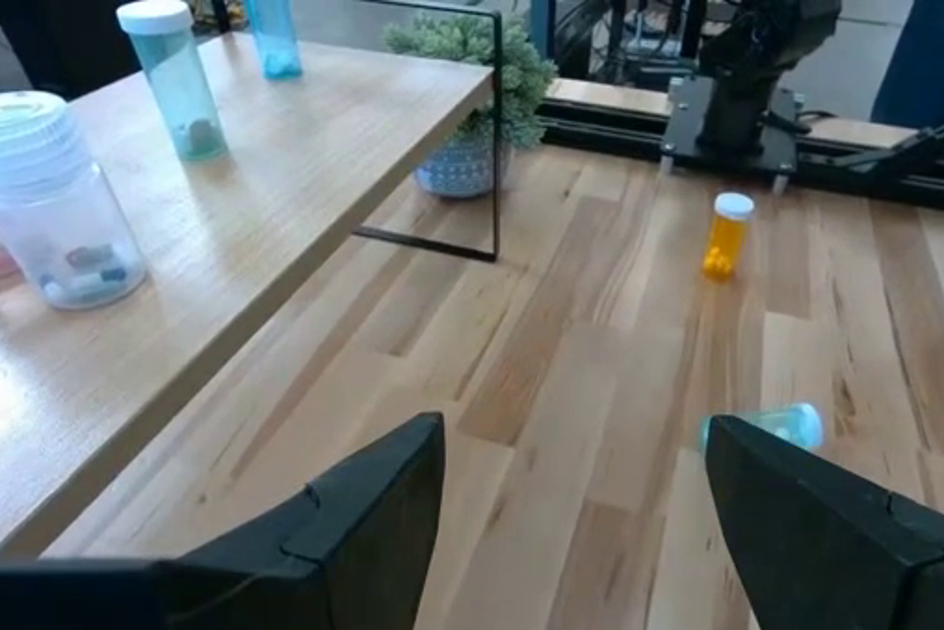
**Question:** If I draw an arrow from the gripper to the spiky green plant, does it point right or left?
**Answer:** left

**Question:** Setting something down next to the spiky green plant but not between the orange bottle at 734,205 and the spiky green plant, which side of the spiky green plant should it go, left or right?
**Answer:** left

